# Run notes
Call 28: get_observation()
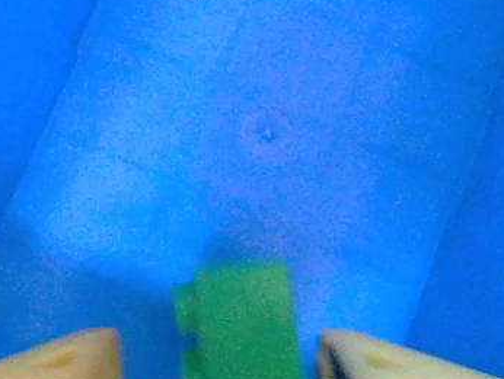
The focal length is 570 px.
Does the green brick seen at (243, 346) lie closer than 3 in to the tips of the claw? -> yes
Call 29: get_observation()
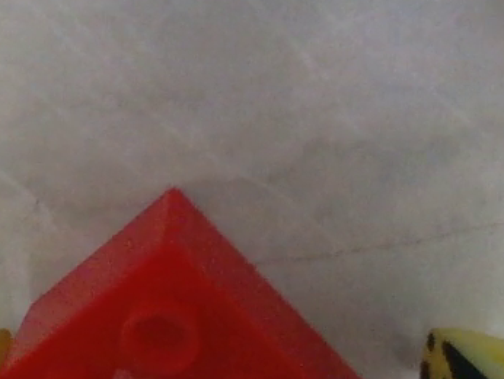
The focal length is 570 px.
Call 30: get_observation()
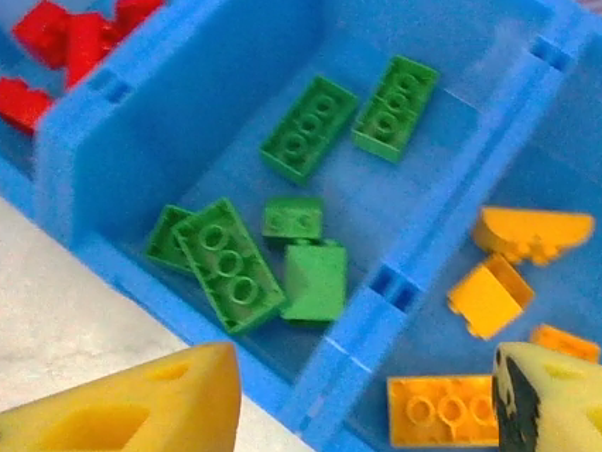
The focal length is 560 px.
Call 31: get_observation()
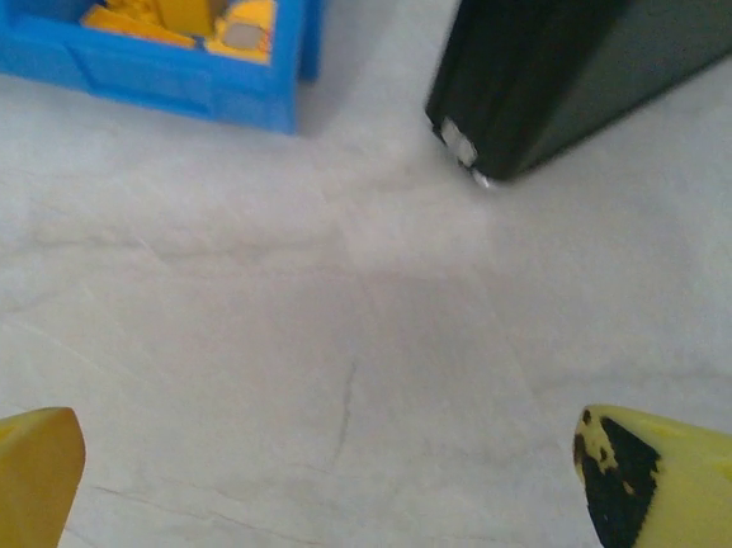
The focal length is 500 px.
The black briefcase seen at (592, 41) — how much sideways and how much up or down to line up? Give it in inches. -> 3.6 to the right, 2.4 up
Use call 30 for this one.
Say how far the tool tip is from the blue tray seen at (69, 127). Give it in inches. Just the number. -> 7.7
